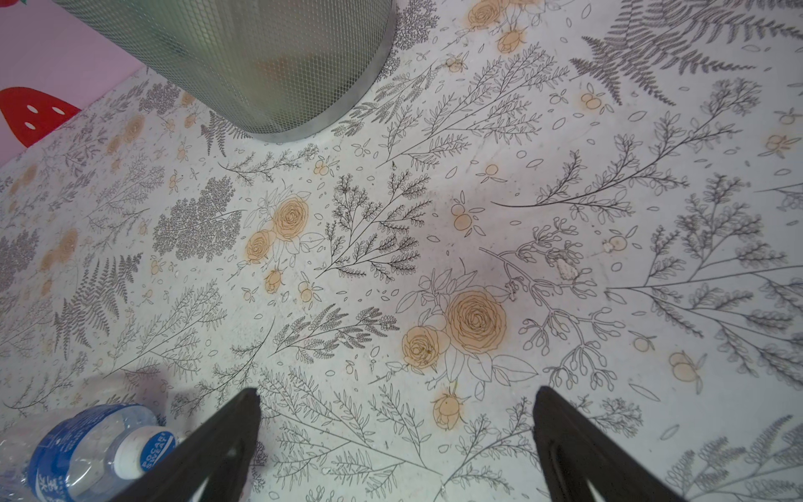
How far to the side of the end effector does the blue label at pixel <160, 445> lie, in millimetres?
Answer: 180 mm left.
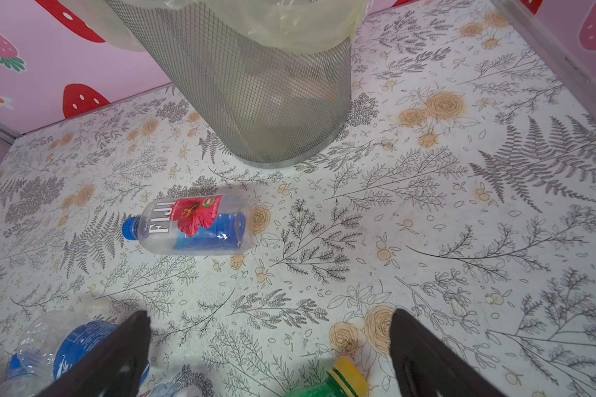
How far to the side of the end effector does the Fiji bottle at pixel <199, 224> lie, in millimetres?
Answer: 81 mm left.
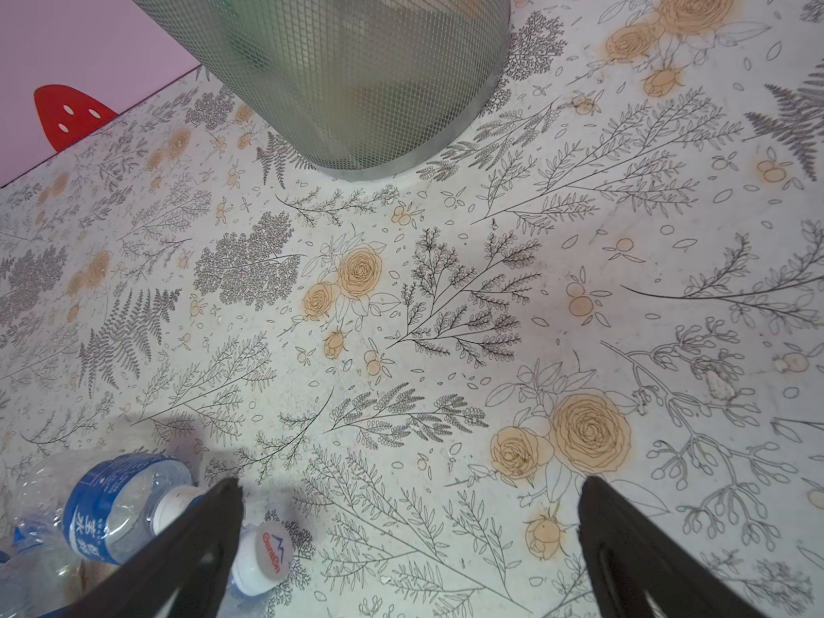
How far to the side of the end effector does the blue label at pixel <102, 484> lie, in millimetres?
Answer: 212 mm left.
